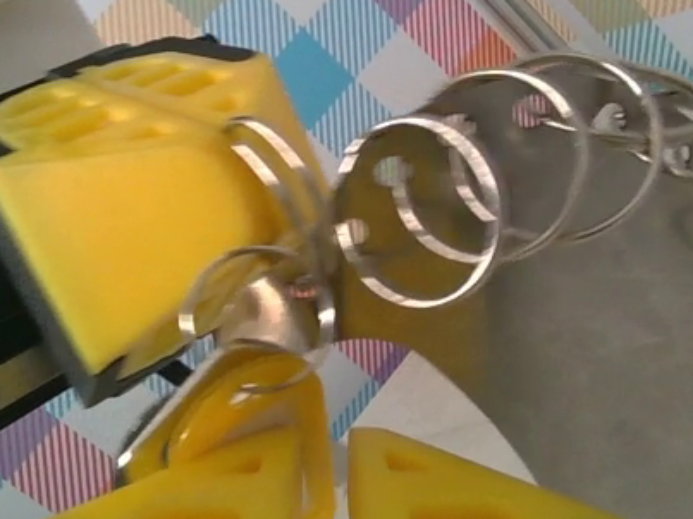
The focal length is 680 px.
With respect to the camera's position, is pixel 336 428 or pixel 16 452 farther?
pixel 336 428

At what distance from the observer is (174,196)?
0.085 meters

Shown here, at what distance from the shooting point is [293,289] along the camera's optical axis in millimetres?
90

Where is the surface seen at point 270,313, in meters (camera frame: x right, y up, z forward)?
(-0.010, -0.007, 0.089)

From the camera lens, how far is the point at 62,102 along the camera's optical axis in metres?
0.111

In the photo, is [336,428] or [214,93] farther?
[336,428]

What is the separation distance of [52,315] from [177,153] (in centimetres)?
3.7

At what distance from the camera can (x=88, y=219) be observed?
0.291ft

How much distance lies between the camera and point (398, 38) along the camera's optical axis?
0.817m

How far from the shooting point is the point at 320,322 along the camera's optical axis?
0.304ft

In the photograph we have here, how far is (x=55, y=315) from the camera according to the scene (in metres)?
0.099

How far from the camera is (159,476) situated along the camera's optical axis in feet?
0.252

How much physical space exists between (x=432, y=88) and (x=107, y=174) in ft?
2.600

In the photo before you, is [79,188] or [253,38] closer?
[79,188]

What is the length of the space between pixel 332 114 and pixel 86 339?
2.412 ft

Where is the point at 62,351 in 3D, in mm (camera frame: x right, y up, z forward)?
(-47, -15, 111)

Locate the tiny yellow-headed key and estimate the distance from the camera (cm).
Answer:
(260,385), 8.5 cm

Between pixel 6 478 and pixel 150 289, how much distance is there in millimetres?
785
